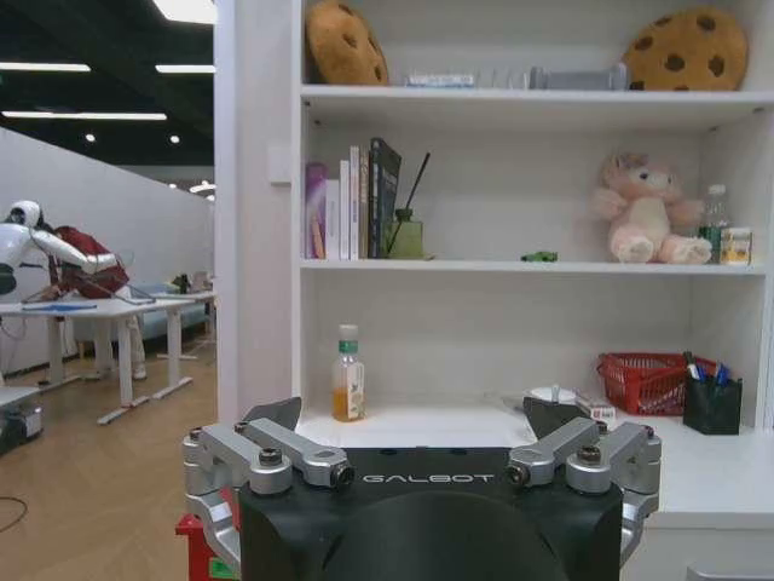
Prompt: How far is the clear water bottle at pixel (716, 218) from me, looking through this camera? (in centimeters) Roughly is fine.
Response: 107

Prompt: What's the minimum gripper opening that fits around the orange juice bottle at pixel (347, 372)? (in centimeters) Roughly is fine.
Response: 6

